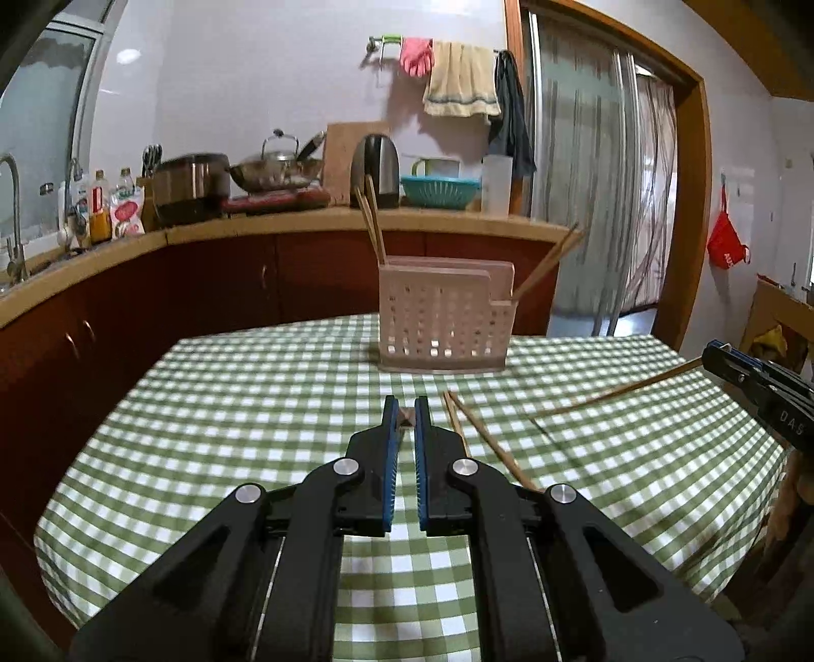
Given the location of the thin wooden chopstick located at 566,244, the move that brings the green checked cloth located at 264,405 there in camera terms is 36 centimetres right, 19 centimetres up and 2 centimetres back.
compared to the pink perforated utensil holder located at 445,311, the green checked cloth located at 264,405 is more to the left in this shot.
